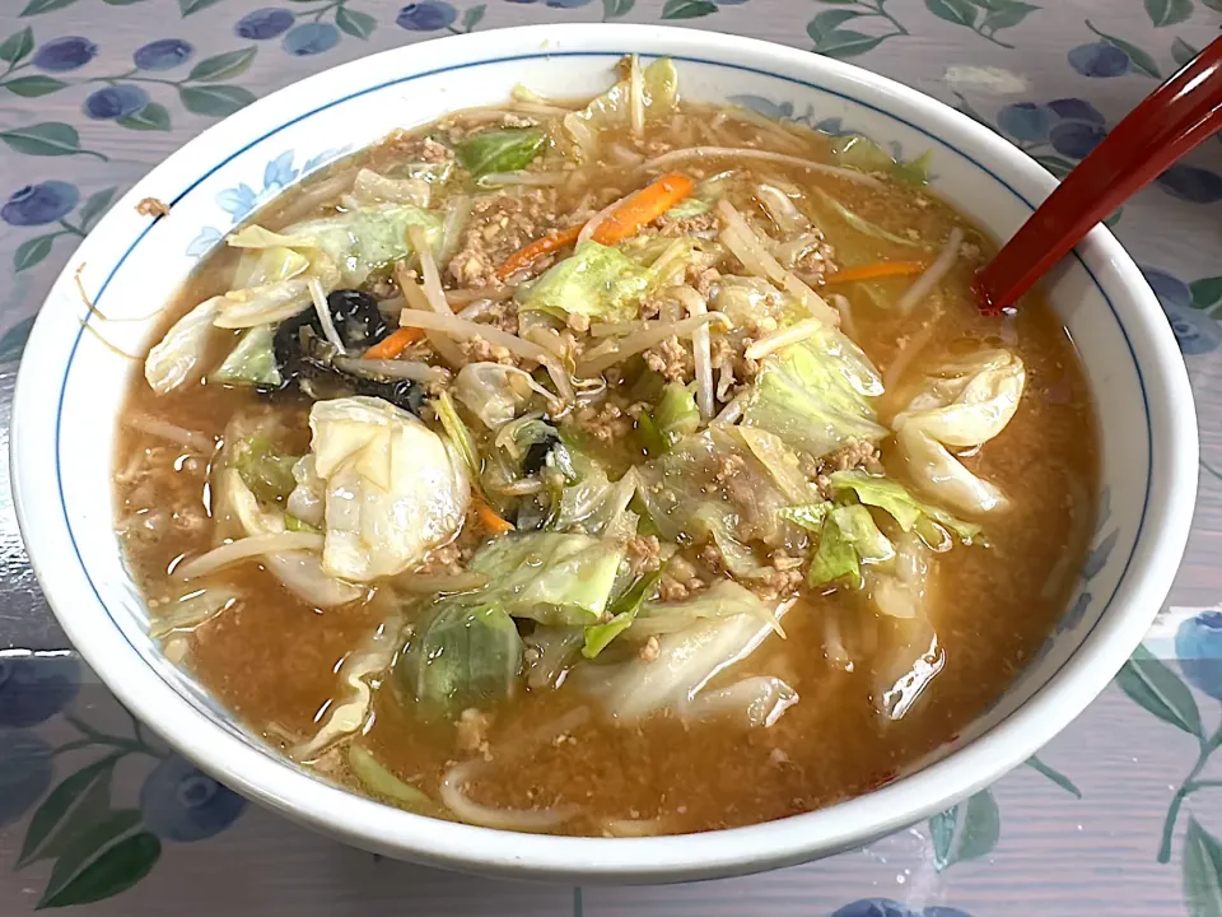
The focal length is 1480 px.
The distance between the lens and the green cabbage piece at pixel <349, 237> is 12.5 inches.
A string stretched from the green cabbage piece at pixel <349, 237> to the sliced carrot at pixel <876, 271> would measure 4.5 inches.
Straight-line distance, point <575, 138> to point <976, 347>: 4.1 inches.
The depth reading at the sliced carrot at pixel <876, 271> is 12.6 inches.
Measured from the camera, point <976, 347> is 12.1 inches away.
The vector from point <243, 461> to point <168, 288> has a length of 2.0 inches.
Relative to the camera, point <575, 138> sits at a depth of 13.4 inches.
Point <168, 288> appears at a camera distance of 12.2 inches.
